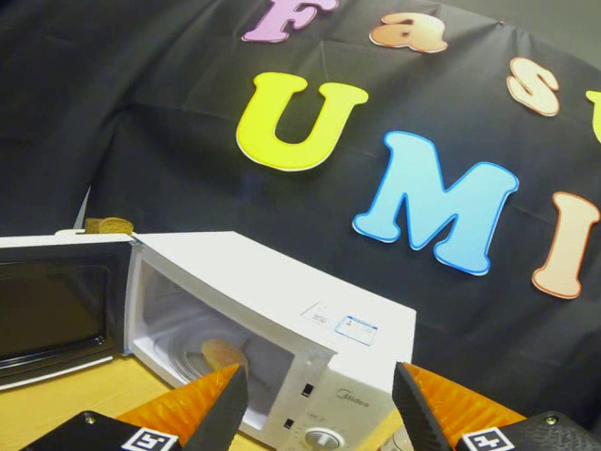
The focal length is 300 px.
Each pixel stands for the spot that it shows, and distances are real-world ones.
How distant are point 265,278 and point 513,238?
55.4 cm

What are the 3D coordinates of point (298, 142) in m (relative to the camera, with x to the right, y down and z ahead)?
(-0.008, -0.251, 0.758)

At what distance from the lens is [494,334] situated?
0.530 m

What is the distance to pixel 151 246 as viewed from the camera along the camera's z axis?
38.6cm

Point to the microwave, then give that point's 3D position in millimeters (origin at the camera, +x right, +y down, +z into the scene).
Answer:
[283,297], at (-22, 101, 354)

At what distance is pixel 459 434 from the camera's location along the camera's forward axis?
0.063 m

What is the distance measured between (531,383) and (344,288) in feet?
1.911

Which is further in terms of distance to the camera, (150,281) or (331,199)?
(331,199)

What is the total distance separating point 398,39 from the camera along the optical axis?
0.696 metres

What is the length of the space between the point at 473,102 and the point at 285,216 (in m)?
0.606

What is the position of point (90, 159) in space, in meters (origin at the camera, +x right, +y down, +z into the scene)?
(-0.745, -0.283, 0.826)

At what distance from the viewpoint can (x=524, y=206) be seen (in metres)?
0.540

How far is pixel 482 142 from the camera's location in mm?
590

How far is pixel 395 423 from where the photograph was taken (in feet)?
1.329

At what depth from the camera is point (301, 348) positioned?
10.47 inches

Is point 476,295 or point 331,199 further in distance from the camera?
point 331,199

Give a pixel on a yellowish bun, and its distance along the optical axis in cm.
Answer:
(224, 355), 42.6 cm

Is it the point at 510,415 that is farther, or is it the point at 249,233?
the point at 249,233

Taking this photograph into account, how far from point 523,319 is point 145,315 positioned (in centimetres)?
79.2
